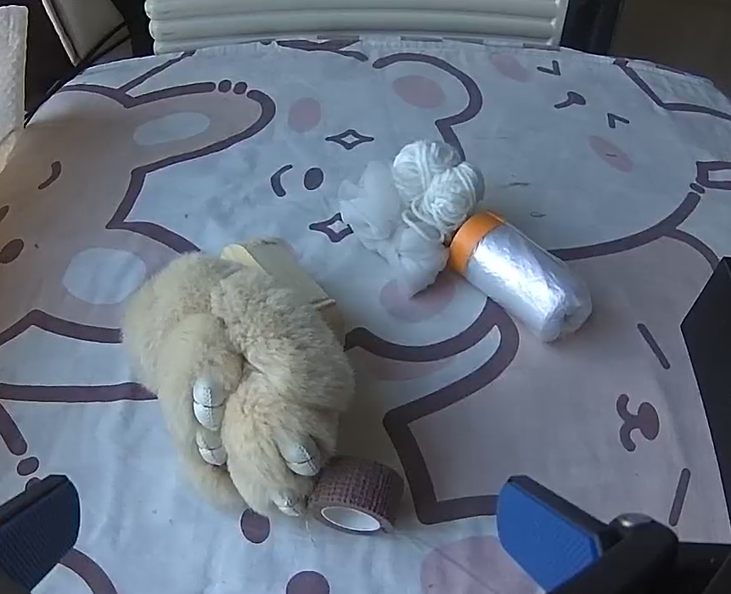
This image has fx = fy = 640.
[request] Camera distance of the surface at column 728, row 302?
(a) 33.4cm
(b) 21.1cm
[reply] (a) 33.4cm
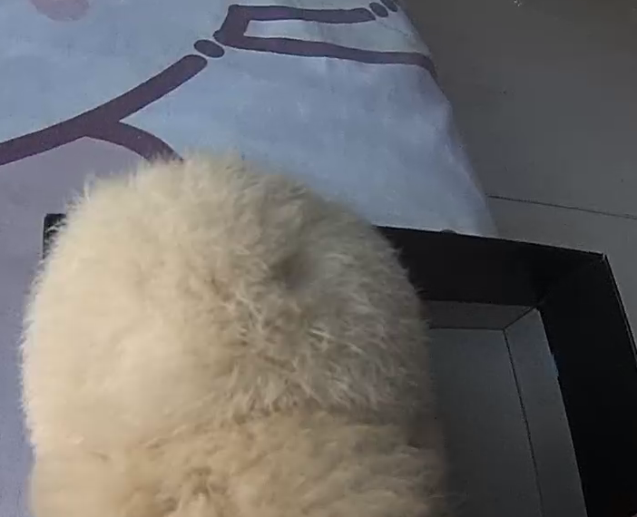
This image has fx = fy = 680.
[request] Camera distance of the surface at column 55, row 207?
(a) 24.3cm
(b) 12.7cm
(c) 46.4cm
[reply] (a) 24.3cm
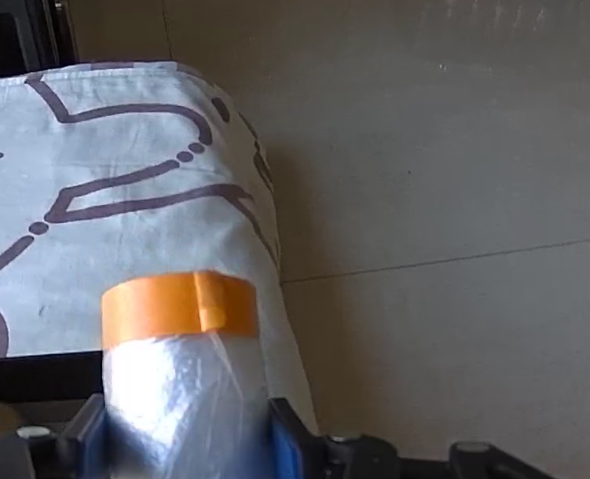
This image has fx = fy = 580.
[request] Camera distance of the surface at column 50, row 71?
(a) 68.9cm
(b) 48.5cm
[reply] (b) 48.5cm
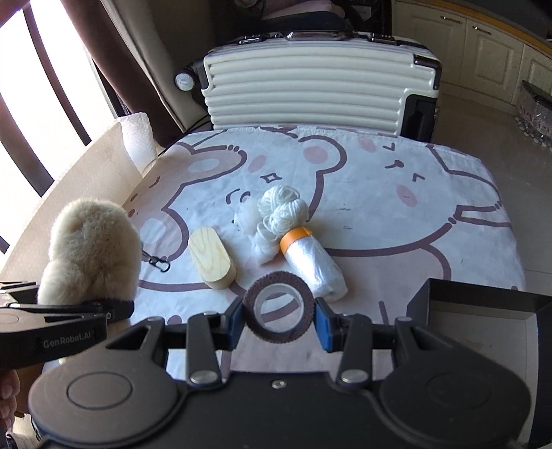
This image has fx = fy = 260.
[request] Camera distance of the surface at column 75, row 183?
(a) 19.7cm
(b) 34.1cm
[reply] (b) 34.1cm
